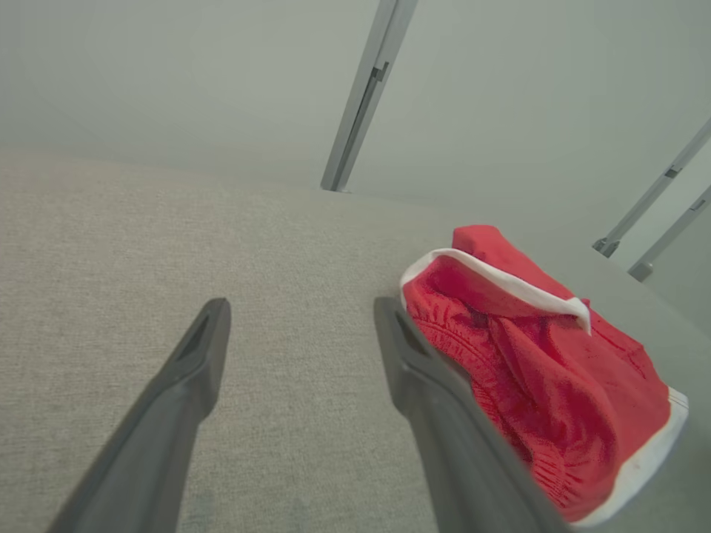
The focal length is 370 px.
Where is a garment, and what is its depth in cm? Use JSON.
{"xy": [578, 402], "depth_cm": 20.0}
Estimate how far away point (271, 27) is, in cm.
58.3
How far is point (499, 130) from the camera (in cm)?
82.0
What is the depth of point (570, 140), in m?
0.87
